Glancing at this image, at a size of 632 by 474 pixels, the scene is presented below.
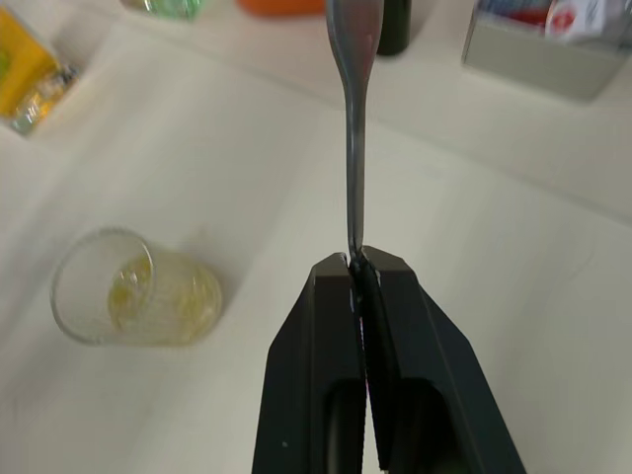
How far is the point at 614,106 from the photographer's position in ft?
1.005

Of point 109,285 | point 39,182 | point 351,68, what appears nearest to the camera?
point 351,68

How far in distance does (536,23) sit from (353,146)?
284 millimetres

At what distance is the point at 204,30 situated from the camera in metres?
0.421

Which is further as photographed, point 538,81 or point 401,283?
point 538,81

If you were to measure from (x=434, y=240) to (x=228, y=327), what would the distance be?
6.92 inches

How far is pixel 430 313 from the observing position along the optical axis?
6.9cm

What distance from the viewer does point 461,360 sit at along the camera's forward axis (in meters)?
0.063

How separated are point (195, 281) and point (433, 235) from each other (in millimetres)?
183

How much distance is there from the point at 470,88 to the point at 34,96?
41.7cm

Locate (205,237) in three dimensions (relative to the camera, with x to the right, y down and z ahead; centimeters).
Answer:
(-9.2, 0.6, 33.5)

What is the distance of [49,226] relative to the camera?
36.2cm

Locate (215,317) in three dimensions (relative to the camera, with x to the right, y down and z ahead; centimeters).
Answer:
(-7.5, 6.8, 30.1)

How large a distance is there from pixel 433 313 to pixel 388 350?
0.040 ft

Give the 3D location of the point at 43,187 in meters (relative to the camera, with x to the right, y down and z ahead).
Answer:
(-0.266, -0.042, 0.381)

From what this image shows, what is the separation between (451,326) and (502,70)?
1.064 ft

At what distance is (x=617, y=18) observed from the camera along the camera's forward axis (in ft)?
0.871

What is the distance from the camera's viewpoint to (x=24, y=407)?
306 millimetres

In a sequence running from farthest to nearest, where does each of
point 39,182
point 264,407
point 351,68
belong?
point 39,182 > point 351,68 > point 264,407

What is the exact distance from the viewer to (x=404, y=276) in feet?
0.249

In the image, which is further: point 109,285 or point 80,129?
point 80,129

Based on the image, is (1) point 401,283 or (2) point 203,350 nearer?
(1) point 401,283

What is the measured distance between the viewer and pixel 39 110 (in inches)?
15.37
